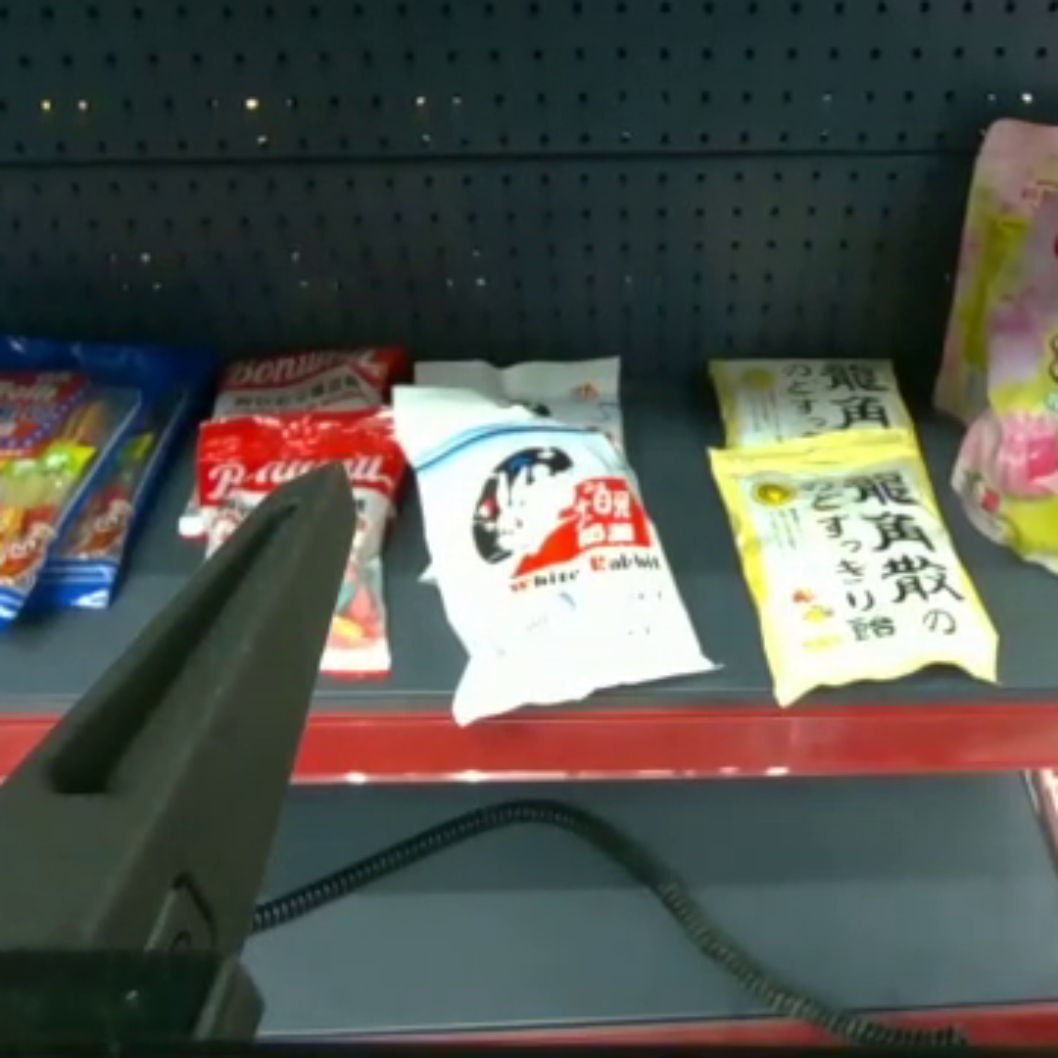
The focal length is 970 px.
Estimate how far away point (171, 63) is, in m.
0.507
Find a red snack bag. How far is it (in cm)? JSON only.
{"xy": [260, 451], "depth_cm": 55.1}
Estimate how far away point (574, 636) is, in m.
0.467
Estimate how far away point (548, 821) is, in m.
0.820
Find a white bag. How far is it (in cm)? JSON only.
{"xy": [565, 612], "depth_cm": 47.2}
